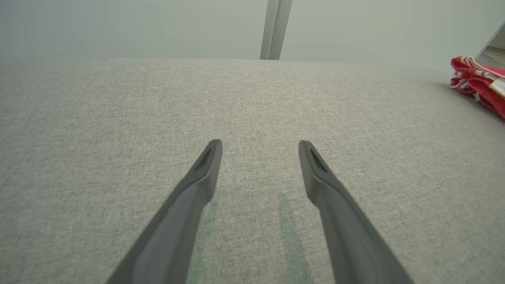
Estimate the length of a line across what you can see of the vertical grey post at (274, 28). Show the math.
True size ≈ 6.9 cm
Opposite edges: (264, 27), (285, 31)
Size in pixels = sqrt((285 - 264)^2 + (31 - 27)^2) = 21 px
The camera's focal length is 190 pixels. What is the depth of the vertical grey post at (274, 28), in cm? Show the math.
Depth = focal length * true size / size in pixels = 190 * 6.9 / 21 = 62.4 cm
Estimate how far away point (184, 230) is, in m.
0.06
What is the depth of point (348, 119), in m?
0.21
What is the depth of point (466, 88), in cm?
32.9
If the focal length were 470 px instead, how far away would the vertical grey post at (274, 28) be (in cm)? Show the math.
Depth = focal length * true size / size in pixels = 470 * 6.9 / 21 = 154.4 cm
